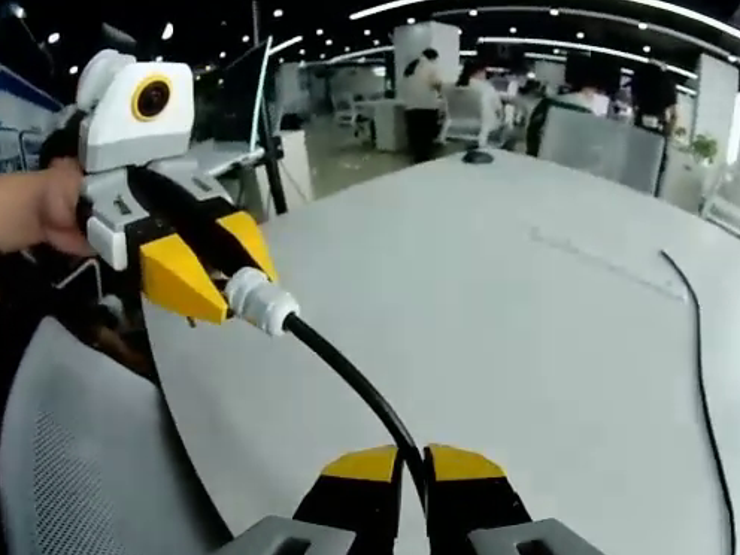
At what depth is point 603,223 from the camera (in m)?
0.523

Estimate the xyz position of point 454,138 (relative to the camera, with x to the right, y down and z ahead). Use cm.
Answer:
(74.3, -129.0, 261.9)

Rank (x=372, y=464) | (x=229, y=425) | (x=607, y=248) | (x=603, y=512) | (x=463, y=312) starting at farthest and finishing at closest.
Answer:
(x=607, y=248) → (x=463, y=312) → (x=229, y=425) → (x=603, y=512) → (x=372, y=464)

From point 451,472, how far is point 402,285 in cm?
33.4

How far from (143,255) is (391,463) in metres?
0.123

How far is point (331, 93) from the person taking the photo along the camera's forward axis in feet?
15.295

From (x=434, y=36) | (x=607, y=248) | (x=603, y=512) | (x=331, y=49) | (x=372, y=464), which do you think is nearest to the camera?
(x=372, y=464)

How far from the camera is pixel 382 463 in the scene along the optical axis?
0.086 meters

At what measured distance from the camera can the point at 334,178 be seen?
3266 millimetres

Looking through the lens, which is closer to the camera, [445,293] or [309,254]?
[445,293]

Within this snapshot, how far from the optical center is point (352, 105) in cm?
448.9

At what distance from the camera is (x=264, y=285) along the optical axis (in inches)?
4.73

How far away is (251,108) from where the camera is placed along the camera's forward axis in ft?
1.734

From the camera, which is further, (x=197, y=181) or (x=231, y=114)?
(x=231, y=114)

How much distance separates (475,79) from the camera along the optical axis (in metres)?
2.308

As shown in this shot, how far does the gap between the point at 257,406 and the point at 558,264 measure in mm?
439

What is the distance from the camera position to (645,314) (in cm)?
29.9

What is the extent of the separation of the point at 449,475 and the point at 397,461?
0.066 ft

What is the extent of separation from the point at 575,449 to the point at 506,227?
41.1cm

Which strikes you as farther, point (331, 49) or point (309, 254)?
point (331, 49)

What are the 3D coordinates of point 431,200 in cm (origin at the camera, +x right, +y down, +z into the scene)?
(12.8, -16.3, 64.2)

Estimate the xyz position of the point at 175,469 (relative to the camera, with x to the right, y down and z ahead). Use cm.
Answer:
(-19.3, 17.7, 21.8)

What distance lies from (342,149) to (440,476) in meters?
4.748
